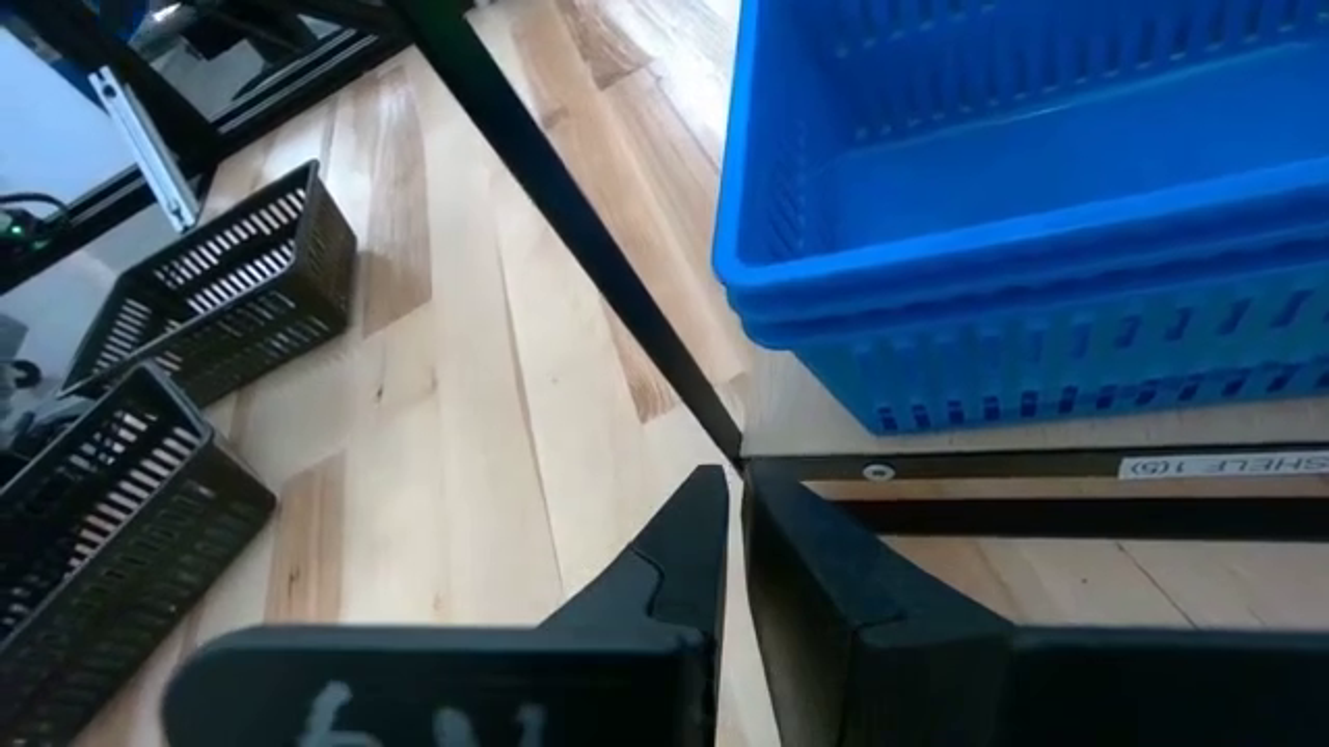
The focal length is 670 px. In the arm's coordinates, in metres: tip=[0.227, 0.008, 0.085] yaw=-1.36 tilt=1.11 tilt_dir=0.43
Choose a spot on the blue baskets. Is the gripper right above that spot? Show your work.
Blue baskets: at (1039, 189)
Spot straight below the gripper: (852, 670)
Gap right in the picture ≈ 0.083 m
Gap up in the picture ≈ 0.105 m
Picture right, in the arm's axes = (cos(yaw), sin(yaw)) = (cos(-1.36), sin(-1.36)) = (0.209, -0.978)
Picture up, in the arm's axes = (-sin(yaw), cos(yaw)) = (0.978, 0.209)
Move = gap right × picture right + gap up × picture up = 0.083 × (0.209, -0.978) + 0.105 × (0.978, 0.209) = (0.120, -0.059) m
Target = tip + move = (0.227, 0.008) + (0.120, -0.059) = (0.347, -0.051) m
Length of the move = √(0.120² + (-0.059)²) = 0.134 m
Lined up (within 0.02 m)? 0.134 ≥ 0.02, so no
